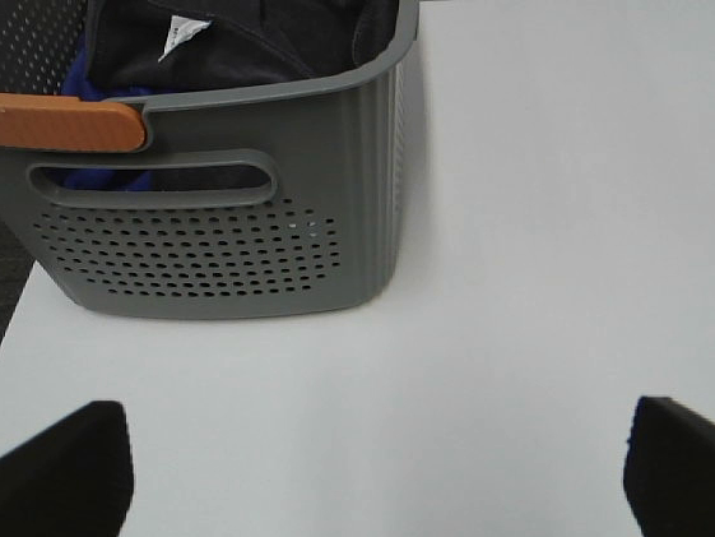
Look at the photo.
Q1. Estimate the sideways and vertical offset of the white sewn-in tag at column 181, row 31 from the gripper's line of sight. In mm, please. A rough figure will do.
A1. 123 mm left and 76 mm up, roughly.

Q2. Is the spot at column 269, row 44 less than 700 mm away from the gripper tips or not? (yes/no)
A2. yes

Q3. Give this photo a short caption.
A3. Laundry basket on a white surface

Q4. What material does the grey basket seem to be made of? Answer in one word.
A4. Plastic

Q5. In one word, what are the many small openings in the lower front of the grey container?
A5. Holes

